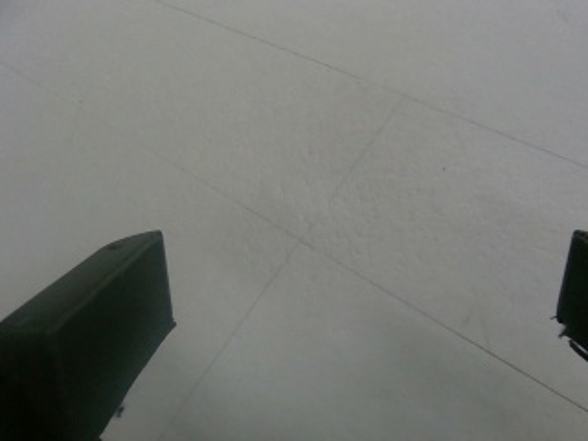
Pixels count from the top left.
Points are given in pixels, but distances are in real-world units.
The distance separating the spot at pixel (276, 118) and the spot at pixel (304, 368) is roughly 125 millimeters.
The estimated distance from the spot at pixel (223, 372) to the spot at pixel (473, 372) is 96 millimeters.
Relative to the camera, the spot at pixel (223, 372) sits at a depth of 162 millimeters.
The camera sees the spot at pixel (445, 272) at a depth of 158 millimeters.
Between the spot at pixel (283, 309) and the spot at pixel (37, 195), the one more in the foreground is the spot at pixel (283, 309).
